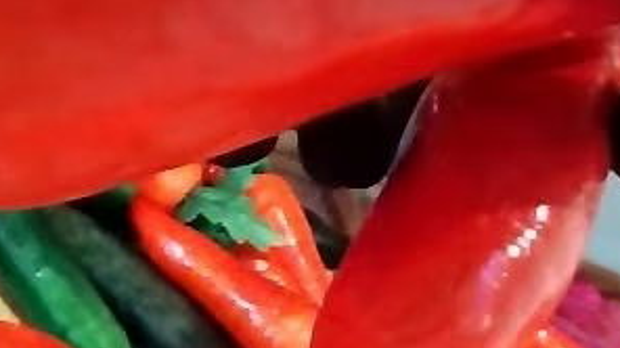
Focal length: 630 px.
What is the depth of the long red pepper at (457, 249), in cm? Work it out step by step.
Real size ≈ 2.9 cm
Opposite edges: (375, 204), (552, 301)
Size in pixels = √((552 − 375)² + (301 − 204)²) = 202 px
Distance = focal length × real size ÷ size in pixels = 630 × 2.9 ÷ 202 = 9.0 cm
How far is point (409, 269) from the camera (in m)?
0.090
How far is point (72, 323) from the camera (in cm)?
22.7
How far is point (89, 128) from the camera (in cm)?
6.4
